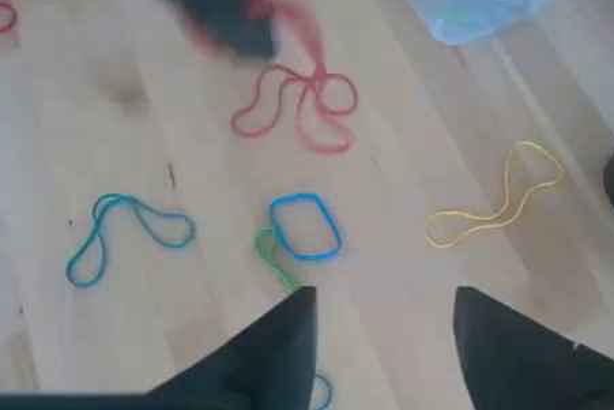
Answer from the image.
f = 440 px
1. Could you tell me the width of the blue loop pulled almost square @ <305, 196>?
About 4.7 centimeters
